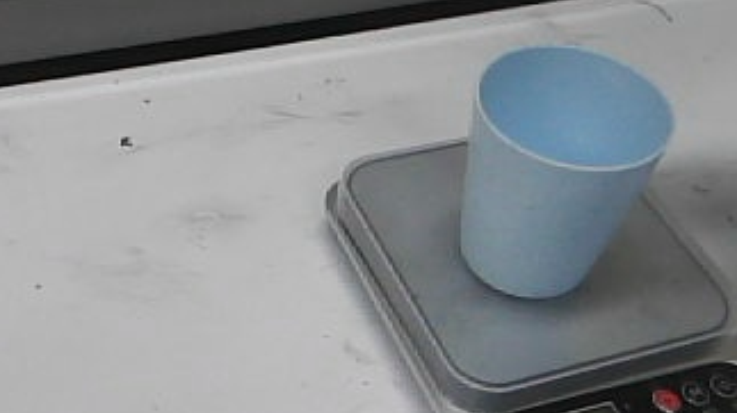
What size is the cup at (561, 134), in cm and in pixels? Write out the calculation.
Physical size ≈ 10.0 cm
Edge pixels: (488, 282), (601, 55)
Size in pixels = √((601 - 488)² + (282 - 55)²) = 254 px
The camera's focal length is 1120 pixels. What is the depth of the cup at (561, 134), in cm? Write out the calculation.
Depth = focal length · physical size / size in pixels = 1120 · 10.0 / 254 = 44.1 cm
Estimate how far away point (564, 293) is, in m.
0.476
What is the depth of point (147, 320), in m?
0.496
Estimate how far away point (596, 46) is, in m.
0.672
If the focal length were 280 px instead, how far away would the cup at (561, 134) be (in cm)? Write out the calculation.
Depth = focal length · physical size / size in pixels = 280 · 10.0 / 254 = 11.0 cm
